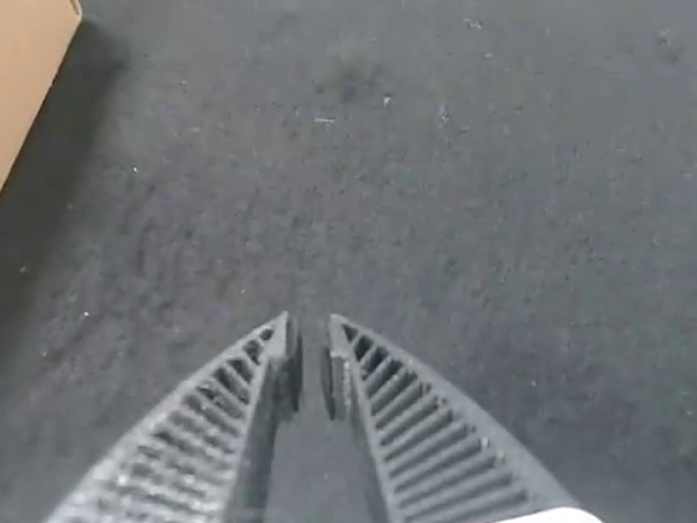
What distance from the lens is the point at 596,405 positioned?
0.622 feet

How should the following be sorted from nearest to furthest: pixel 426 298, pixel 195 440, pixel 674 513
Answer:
pixel 195 440
pixel 674 513
pixel 426 298

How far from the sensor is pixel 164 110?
248 millimetres

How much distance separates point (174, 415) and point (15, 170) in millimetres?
170

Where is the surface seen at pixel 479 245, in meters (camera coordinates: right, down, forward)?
(0.043, -0.005, 0.216)

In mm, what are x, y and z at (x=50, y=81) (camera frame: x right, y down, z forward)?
(-112, -68, 251)

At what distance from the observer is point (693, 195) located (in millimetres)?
222

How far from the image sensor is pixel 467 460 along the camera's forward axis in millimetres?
95

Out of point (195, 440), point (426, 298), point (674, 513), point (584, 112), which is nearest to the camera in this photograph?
point (195, 440)

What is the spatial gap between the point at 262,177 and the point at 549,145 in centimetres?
10.2

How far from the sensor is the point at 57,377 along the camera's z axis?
20.0 centimetres

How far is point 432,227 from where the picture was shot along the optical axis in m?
0.220

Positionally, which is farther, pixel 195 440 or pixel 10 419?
pixel 10 419

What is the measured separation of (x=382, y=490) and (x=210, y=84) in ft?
0.649

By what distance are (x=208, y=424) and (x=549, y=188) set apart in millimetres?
160

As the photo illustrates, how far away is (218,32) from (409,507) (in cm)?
22.6

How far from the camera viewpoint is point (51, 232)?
22.4 centimetres

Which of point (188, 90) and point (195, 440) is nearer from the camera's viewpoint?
point (195, 440)

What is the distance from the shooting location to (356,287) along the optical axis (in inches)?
8.26

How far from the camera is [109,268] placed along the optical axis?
8.53 inches

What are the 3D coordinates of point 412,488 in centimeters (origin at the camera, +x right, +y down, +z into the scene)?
(0.9, 3.1, 9.1)

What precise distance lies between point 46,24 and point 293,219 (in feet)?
0.384
